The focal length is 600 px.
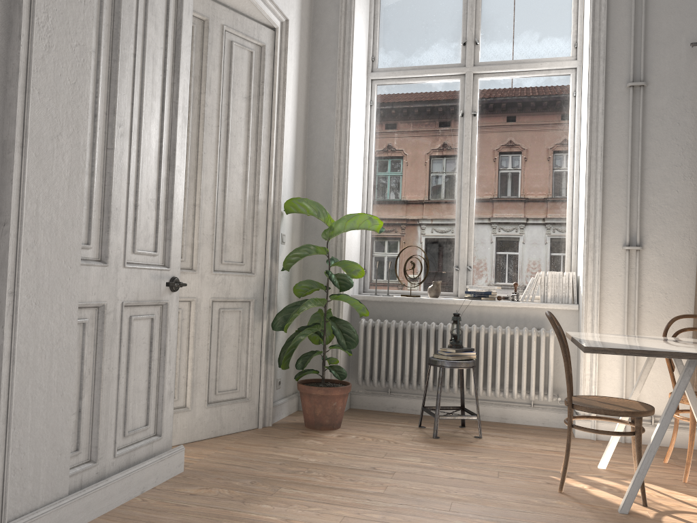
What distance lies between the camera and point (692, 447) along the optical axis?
3354mm

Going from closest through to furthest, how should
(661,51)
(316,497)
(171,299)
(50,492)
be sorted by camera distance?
(50,492) → (316,497) → (171,299) → (661,51)

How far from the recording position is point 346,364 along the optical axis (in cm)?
494

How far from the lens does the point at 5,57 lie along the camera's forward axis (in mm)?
2052

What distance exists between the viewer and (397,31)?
5310 millimetres

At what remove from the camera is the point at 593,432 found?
304 cm

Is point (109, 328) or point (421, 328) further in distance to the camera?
point (421, 328)

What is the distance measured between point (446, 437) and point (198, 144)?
100 inches

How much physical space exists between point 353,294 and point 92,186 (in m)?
2.86

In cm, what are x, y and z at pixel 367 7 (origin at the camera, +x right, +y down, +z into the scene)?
(16, -226, 526)

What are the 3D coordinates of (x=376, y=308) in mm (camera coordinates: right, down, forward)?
(235, 350, 5017)

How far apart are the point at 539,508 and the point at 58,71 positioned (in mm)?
2803

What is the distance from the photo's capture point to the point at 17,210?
2.11 meters

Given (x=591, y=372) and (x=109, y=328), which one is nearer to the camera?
(x=109, y=328)

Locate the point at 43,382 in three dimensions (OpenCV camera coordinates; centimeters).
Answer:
(-114, 43, 226)

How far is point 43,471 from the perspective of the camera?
2274mm

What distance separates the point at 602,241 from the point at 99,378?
3423 mm

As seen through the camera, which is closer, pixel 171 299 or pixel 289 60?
pixel 171 299

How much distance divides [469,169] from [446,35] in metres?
1.20

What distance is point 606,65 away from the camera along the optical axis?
4354mm

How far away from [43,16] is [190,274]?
182 centimetres

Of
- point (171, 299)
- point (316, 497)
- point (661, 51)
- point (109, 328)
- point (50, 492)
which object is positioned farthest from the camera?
point (661, 51)

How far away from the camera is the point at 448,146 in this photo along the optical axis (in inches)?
203
